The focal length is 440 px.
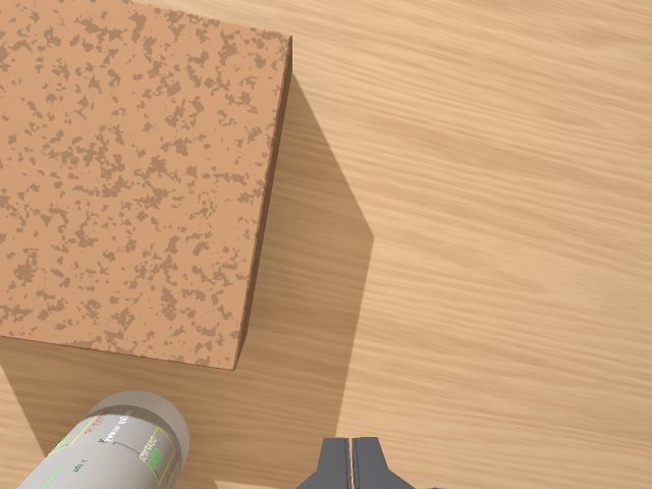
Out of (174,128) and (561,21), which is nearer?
(174,128)

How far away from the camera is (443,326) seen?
0.22m

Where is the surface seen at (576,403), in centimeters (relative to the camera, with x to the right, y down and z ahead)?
(13.3, 8.5, 23.3)

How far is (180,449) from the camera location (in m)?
0.20

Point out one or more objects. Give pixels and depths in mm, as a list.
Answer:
- box [136,175]: 160 mm

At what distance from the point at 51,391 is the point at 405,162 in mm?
204

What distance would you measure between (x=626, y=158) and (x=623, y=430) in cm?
14.5

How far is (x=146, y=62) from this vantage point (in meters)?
0.16

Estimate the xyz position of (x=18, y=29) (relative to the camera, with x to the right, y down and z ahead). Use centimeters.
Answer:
(-10.6, -7.4, 15.2)

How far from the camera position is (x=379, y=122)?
210mm

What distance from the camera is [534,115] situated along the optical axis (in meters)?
0.21

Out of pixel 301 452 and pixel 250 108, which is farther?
pixel 301 452

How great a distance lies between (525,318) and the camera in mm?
226

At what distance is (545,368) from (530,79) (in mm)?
146

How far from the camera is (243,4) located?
199mm

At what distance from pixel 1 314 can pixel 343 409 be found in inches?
6.07

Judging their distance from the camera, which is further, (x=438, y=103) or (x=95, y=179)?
(x=438, y=103)

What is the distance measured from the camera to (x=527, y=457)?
235mm
